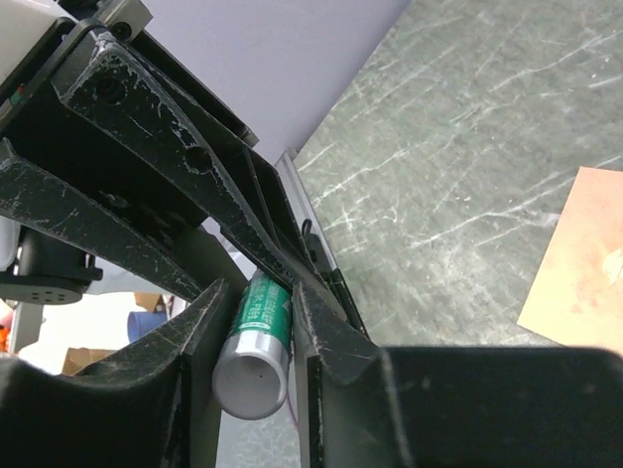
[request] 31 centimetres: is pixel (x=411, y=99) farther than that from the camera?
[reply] yes
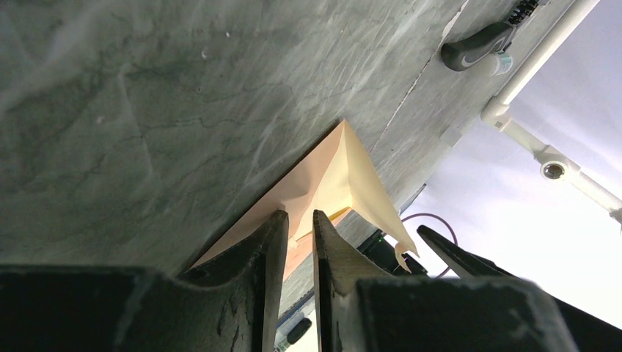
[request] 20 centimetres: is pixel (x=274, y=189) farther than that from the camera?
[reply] no
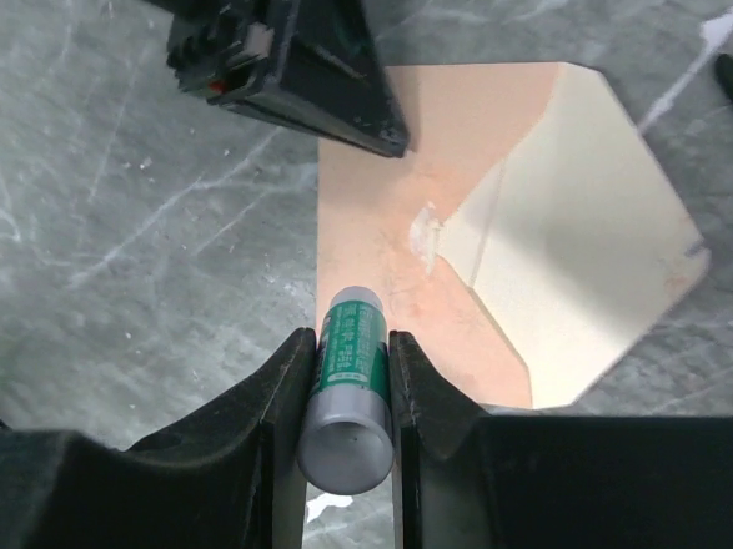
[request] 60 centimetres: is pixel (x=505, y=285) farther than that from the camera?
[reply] no
